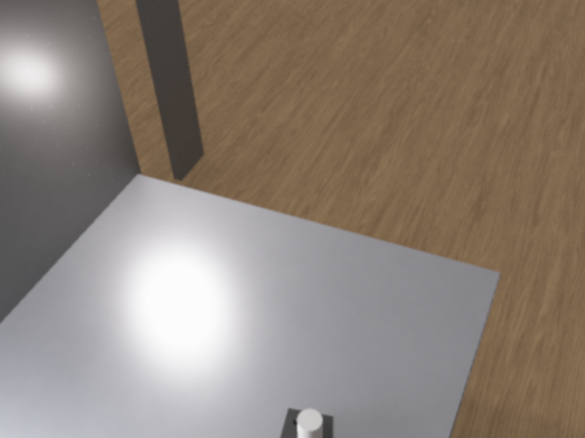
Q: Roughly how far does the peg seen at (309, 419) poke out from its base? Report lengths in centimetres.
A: 5 cm
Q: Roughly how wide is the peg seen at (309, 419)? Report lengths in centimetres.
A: 3 cm
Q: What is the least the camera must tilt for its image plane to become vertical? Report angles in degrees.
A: 43°
